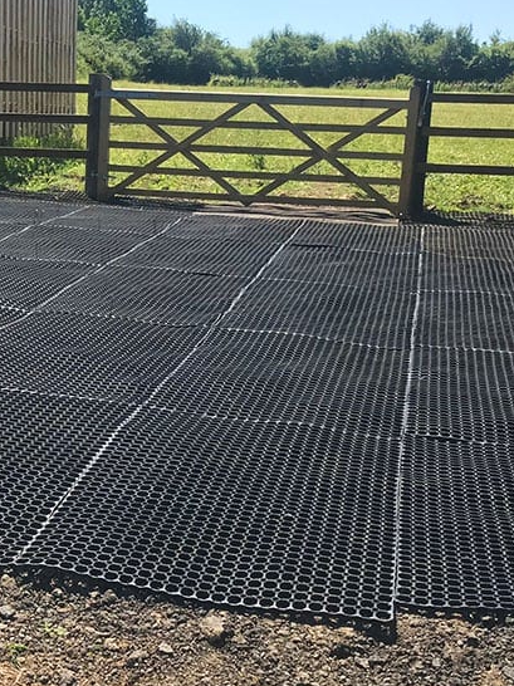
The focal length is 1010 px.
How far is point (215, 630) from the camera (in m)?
2.97
